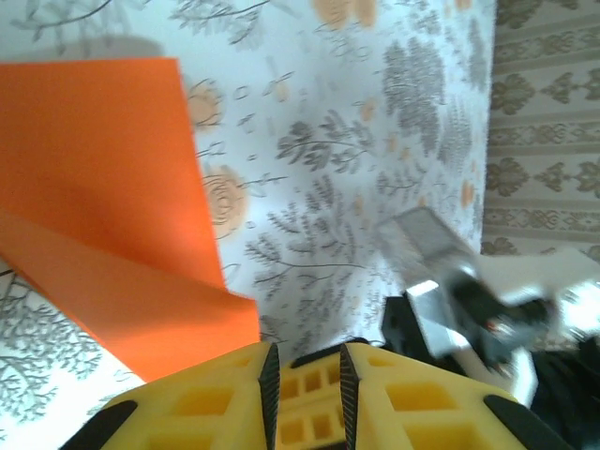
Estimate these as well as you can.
* **estimated 3D distance, point column 144, row 351 to the paper at column 104, row 187 (centimetres):** 6
* **farther item, point column 144, row 351 vs point column 338, row 181:** point column 338, row 181
* **point column 338, row 181 → point column 129, row 206 length (centimetres):** 13
* **line length point column 116, row 273 to point column 122, row 122 (centimetres):** 5
* **point column 116, row 273 range from camera (centimetres):** 11
